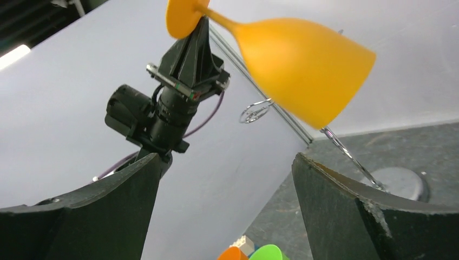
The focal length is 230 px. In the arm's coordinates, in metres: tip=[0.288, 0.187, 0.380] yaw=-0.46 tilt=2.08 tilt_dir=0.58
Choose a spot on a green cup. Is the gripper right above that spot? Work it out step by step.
Green cup: at (268, 249)
Spot straight below the gripper: below the picture
Gap right in the picture ~ -0.095 m
Gap up in the picture ~ 0.202 m
Picture right, in the arm's axes = (cos(yaw), sin(yaw)) = (cos(-0.46), sin(-0.46)) = (0.896, -0.444)
Picture up, in the arm's axes = (-sin(yaw), cos(yaw)) = (0.444, 0.896)
Move = gap right * picture right + gap up * picture up = -0.095 * (0.896, -0.444) + 0.202 * (0.444, 0.896) = (0.005, 0.223) m
New position = tip + move = (0.288, 0.187) + (0.005, 0.223) = (0.293, 0.410) m
Distance to move = sqrt(0.005**2 + 0.223**2) = 0.223 m
Lined up (within 0.02 m)? 0.223 >= 0.02, so no
